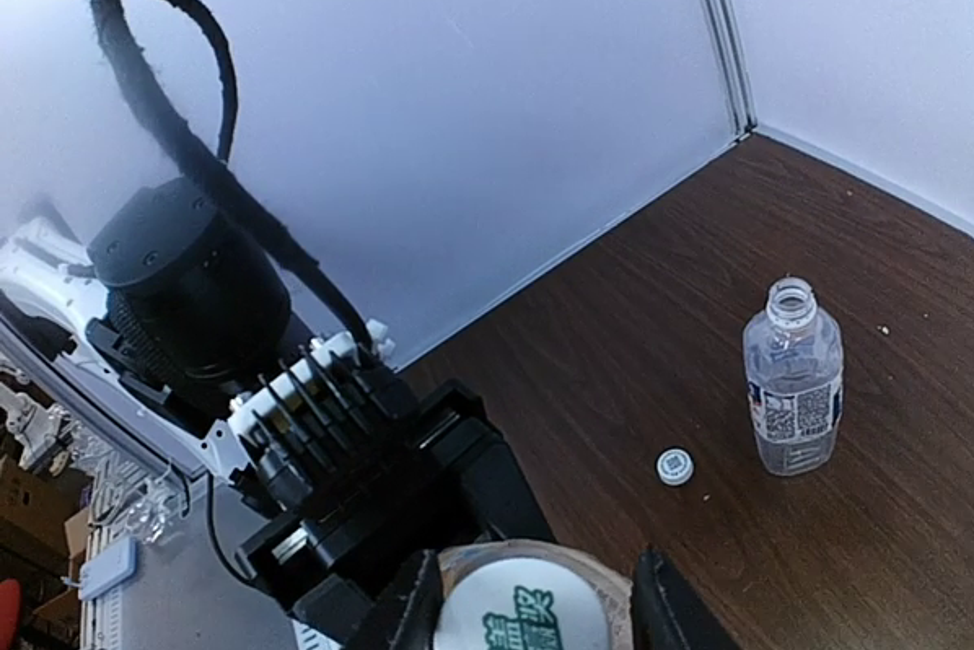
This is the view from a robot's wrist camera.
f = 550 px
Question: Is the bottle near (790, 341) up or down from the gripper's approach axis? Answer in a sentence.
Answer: In the end effector's frame, pointing straight at the bottle near (790, 341) requires the gripper to move down.

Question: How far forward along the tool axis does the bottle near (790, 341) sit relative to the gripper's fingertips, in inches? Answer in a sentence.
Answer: The gripper's remaining advance to be level with the bottle near (790, 341) is 8.1in.

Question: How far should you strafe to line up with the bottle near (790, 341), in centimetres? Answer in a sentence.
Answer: To be in line with the bottle near (790, 341), the fingertips should slide 15.6cm right.

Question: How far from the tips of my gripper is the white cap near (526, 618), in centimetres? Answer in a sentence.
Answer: Distance from the claw tips to the white cap near (526, 618) is estimated at 1.6cm.

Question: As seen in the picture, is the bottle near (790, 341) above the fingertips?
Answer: Yes.

